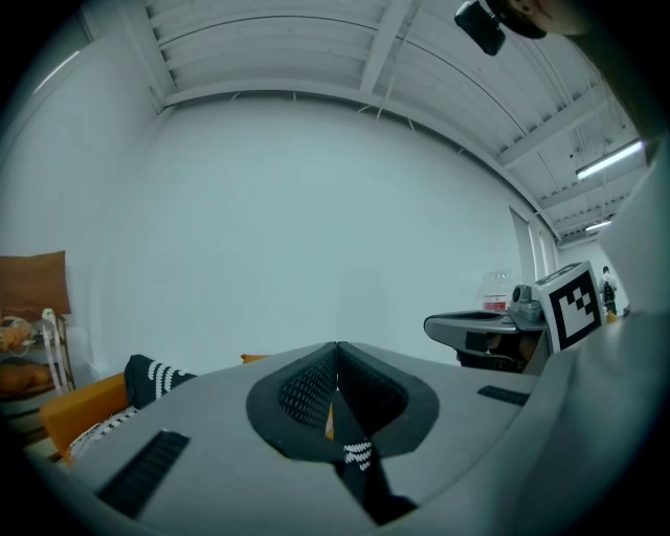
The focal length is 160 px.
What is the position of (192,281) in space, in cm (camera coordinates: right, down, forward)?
(-78.1, 9.3, 68.7)

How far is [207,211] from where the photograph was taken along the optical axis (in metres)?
0.77

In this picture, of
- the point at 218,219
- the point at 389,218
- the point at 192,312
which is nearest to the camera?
the point at 192,312

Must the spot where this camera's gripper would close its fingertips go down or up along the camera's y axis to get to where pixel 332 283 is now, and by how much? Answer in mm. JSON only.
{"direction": "down", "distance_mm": 49}

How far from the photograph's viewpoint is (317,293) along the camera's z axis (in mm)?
815

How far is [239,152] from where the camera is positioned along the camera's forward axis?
87.4 cm

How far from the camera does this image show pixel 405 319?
0.89 metres

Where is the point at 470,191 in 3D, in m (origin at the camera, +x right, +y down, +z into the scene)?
(1.427, -0.775, 1.298)

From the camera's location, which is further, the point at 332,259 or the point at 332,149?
the point at 332,149

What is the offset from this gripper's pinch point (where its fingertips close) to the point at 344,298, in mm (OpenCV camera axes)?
(40, 134, 729)

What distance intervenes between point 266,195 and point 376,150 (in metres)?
0.93

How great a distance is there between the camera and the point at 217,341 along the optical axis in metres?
0.66

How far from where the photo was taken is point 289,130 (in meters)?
0.98

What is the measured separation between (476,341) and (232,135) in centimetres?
160.8

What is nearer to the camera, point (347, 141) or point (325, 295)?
point (325, 295)

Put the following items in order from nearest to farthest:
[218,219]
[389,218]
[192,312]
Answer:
[192,312] < [218,219] < [389,218]

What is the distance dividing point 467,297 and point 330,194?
128.2cm

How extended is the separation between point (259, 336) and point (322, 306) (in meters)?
0.36

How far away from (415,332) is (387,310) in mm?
251

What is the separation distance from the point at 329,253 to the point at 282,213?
14.06 inches

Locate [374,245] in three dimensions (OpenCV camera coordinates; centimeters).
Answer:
(22.9, -11.1, 93.2)

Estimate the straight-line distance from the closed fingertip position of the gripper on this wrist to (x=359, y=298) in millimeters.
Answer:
768

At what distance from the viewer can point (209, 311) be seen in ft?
2.24

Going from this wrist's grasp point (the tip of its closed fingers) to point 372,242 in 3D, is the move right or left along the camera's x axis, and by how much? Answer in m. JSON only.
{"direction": "right", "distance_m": 0.209}

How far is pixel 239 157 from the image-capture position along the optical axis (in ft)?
2.84

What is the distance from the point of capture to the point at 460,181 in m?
1.28

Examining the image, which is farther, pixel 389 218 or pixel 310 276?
pixel 389 218
